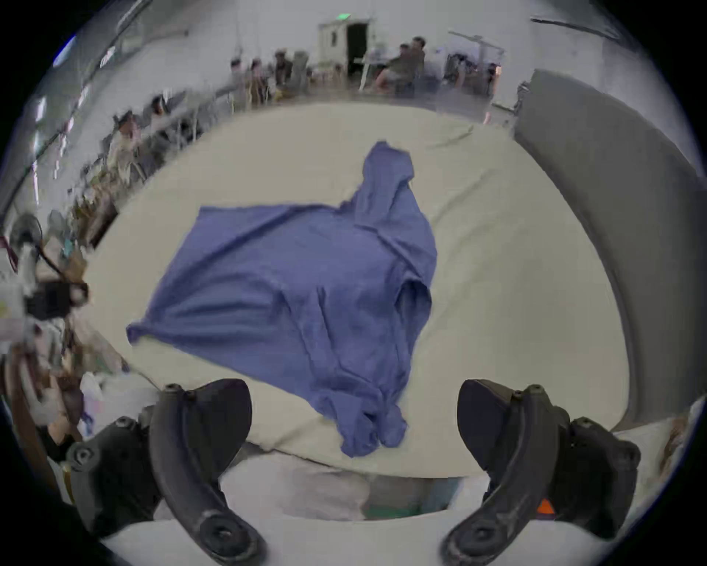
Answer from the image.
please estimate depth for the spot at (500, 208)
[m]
0.428 metres
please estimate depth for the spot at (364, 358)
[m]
0.256 metres
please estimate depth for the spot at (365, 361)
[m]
0.254 metres
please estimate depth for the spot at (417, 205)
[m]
0.419 metres
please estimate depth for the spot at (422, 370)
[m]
0.254 metres
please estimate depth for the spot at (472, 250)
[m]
0.356 metres
